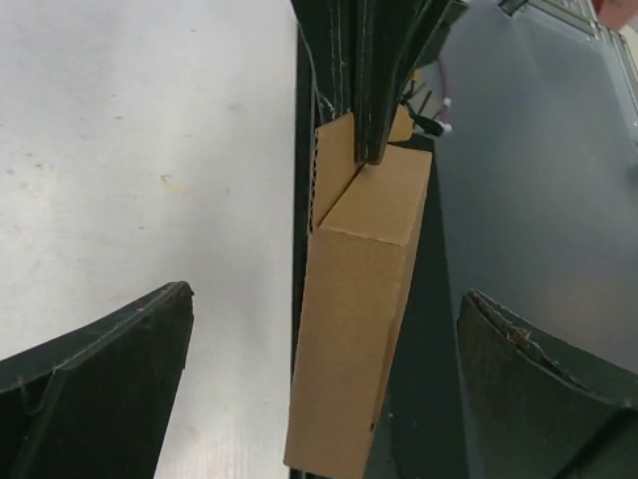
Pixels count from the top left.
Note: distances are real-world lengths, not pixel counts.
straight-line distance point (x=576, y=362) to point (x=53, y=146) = 38.2 centimetres
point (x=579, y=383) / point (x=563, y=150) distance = 65.5 centimetres
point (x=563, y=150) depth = 65.6 centimetres
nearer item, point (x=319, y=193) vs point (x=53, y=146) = Point (x=319, y=193)
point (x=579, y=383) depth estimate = 7.8 centimetres
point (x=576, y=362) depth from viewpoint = 8.8 centimetres
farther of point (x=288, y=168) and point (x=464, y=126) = Point (x=464, y=126)
